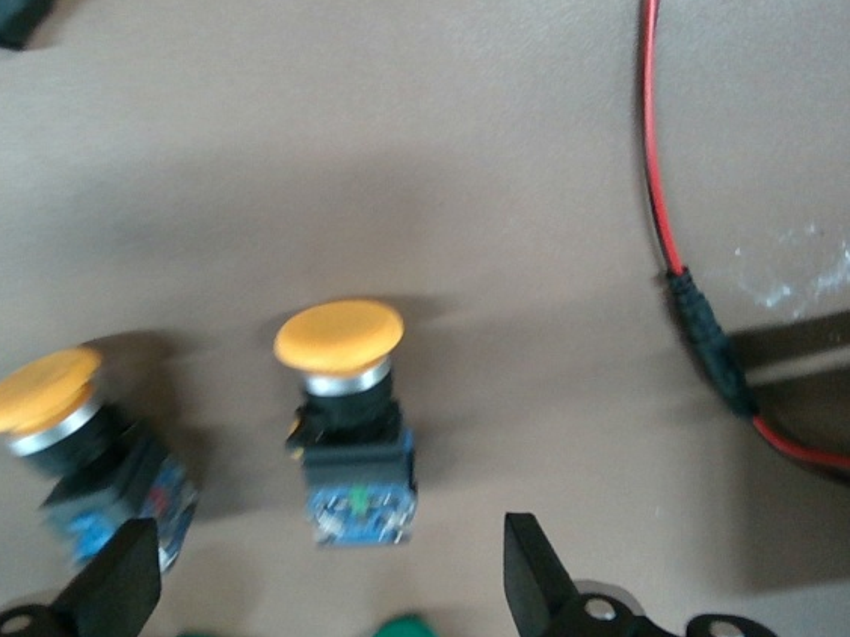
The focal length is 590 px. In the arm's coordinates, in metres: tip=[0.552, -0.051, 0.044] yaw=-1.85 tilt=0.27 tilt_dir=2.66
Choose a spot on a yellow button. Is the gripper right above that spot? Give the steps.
Yellow button: at (344, 421)
Going straight down, the gripper lands at: (343, 473)
Offset right in the picture ≈ 0.001 m
Offset up in the picture ≈ 0.018 m
Picture right, in the arm's axes = (cos(yaw), sin(yaw)) = (cos(-1.85), sin(-1.85)) = (-0.276, -0.961)
Picture up, in the arm's axes = (-sin(yaw), cos(yaw)) = (0.961, -0.276)
Move = offset right · picture right + offset up · picture up = 0.001 · (-0.276, -0.961) + 0.018 · (0.961, -0.276) = (0.017, -0.006) m
New position = tip + move = (0.552, -0.051) + (0.017, -0.006) = (0.569, -0.057) m
Length of the move = √(0.017² + (-0.006)²) = 0.018 m
Lined up (within 0.02 m)? 0.018 < 0.02, so yes
